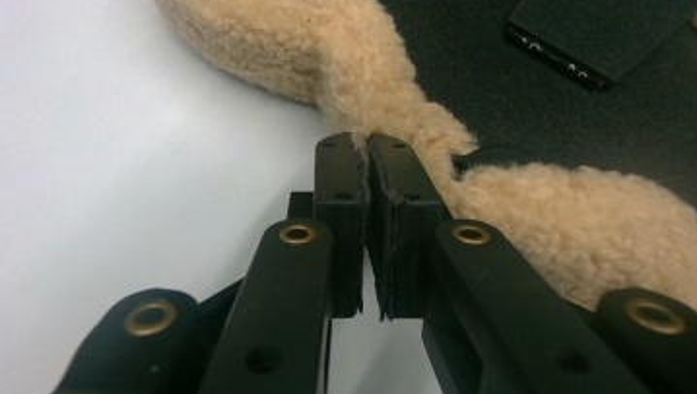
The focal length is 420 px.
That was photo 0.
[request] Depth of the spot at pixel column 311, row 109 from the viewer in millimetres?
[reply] 135 millimeters
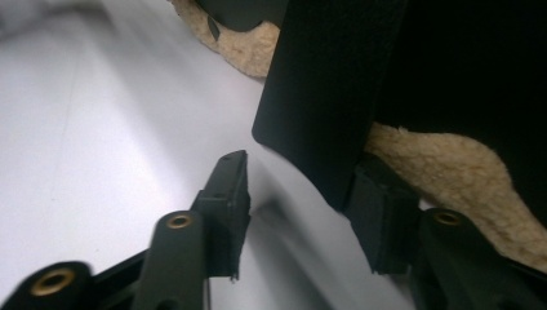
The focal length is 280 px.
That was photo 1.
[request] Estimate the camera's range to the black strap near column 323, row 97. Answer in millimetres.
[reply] 81 millimeters
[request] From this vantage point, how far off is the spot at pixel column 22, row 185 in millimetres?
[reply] 132 millimeters
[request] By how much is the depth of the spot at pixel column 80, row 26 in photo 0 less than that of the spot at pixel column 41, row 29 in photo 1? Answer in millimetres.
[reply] 53 millimeters
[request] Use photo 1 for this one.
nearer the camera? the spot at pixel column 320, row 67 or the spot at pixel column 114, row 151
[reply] the spot at pixel column 320, row 67
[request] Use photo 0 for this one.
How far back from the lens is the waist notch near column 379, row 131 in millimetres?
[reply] 107 millimeters
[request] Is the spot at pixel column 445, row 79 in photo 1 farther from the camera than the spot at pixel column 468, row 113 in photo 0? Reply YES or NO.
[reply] NO
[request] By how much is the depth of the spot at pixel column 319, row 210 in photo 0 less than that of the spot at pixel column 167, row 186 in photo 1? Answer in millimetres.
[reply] 46 millimeters
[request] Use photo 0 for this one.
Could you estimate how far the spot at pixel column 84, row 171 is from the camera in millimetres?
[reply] 122 millimeters
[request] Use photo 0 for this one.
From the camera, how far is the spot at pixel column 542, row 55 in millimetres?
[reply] 126 millimeters
